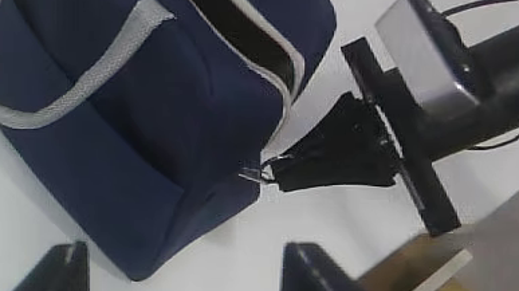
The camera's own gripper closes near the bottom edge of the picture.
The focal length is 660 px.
How far in front of the tool tip does the grey strap handle at (149, 14) sit along the gripper's pointing direction, ignoring sideways offset? Close to 10.1 in.
Hey, is the hand aimed at the grey strap handle at (149, 14) to within about 1.7 in? (Y/N) Y.
hand lined up w/ the bag at (145, 40) to within 2 in? (Y/N) Y.
20 in forward along the gripper axis — would that still leave it short of the bag at (145, 40)? (Y/N) N.
